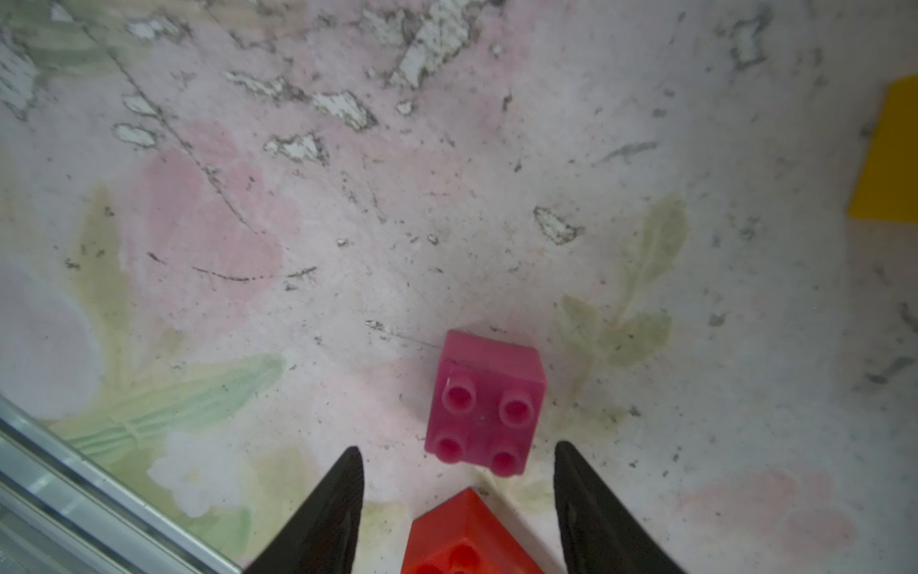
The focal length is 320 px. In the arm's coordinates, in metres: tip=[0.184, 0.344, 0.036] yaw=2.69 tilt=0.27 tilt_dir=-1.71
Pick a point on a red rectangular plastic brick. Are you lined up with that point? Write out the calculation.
Red rectangular plastic brick: at (462, 541)
Going straight down, the gripper lands at: (456, 464)
Offset right in the image ≈ 0.001 m
Offset up in the image ≈ -0.034 m
Image right, in the arm's axes = (cos(yaw), sin(yaw)) = (cos(2.69), sin(2.69)) = (-0.900, 0.436)
Image up, in the arm's axes = (-sin(yaw), cos(yaw)) = (-0.436, -0.900)
Move = offset right × image right + offset up × image up = 0.001 × (-0.900, 0.436) + (-0.034) × (-0.436, -0.900) = (0.014, 0.031) m
Target = tip + move = (0.184, 0.344) + (0.014, 0.031) = (0.198, 0.375) m
Length of the move = √(0.014² + 0.031²) = 0.034 m
Lined up (within 0.02 m)? 0.034 ≥ 0.02, so no
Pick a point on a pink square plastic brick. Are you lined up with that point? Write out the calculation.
Pink square plastic brick: at (485, 403)
Going straight down, the gripper lands at: (456, 464)
Offset right in the image ≈ 0.008 m
Offset up in the image ≈ 0.017 m
Image right, in the arm's axes = (cos(yaw), sin(yaw)) = (cos(2.69), sin(2.69)) = (-0.900, 0.436)
Image up, in the arm's axes = (-sin(yaw), cos(yaw)) = (-0.436, -0.900)
Move = offset right × image right + offset up × image up = 0.008 × (-0.900, 0.436) + 0.017 × (-0.436, -0.900) = (-0.015, -0.012) m
Target = tip + move = (0.184, 0.344) + (-0.015, -0.012) = (0.169, 0.332) m
Length of the move = √((-0.015)² + (-0.012)²) = 0.019 m
Lined up (within 0.02 m)? 0.019 < 0.02, so yes
